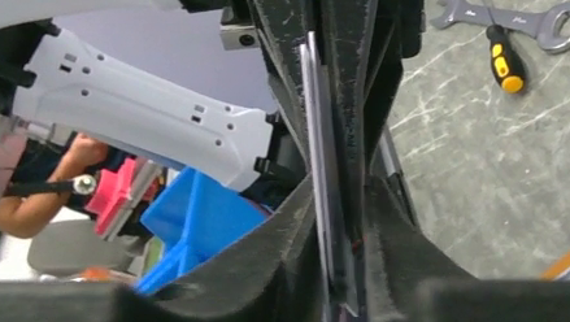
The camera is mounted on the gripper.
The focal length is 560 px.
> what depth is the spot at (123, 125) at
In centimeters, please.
Roughly 46.7 centimeters from the viewpoint.
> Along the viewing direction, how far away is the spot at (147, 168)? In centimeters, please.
About 147.7 centimeters.
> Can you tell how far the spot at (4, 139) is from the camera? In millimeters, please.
The camera is 1026 millimeters from the spot at (4, 139).
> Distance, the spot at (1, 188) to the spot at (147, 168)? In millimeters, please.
Somewhere around 430 millimeters.
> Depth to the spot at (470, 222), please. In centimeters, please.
The spot at (470, 222) sits about 46.5 centimeters away.
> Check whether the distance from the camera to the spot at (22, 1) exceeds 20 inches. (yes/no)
no
